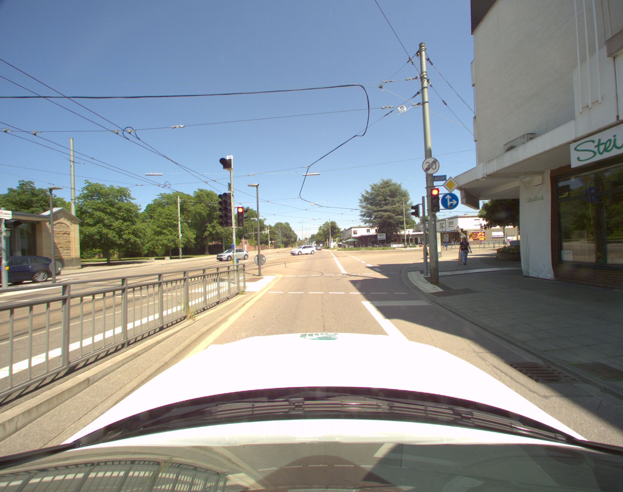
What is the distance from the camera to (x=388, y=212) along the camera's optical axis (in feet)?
185

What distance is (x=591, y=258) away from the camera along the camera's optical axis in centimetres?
638

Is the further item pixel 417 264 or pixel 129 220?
pixel 129 220

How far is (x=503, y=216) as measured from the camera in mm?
14125

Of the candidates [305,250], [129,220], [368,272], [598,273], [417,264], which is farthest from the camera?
[305,250]

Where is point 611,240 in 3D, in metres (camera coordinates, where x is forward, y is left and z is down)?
(5.85, -7.43, -0.11)

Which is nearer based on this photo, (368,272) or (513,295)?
(513,295)

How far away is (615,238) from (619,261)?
0.56 metres

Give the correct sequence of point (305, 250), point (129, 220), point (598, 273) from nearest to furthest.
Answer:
1. point (598, 273)
2. point (129, 220)
3. point (305, 250)

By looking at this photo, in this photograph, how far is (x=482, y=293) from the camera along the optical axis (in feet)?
20.8

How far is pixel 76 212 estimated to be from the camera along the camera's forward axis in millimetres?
24780

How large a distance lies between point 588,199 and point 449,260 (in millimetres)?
9890

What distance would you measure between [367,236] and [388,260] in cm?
5361

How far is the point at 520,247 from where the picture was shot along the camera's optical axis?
7.97 meters

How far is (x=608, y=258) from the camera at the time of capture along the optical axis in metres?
5.90

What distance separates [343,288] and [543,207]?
263 inches

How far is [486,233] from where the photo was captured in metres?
54.6

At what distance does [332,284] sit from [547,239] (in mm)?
6896

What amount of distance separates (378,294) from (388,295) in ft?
1.03

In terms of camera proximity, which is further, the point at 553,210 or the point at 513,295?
the point at 553,210

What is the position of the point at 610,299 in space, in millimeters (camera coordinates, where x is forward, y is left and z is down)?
(4841, -6128, 1135)

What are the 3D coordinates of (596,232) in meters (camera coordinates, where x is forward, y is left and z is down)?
(6.92, -8.33, -0.37)

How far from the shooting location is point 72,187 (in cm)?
2224
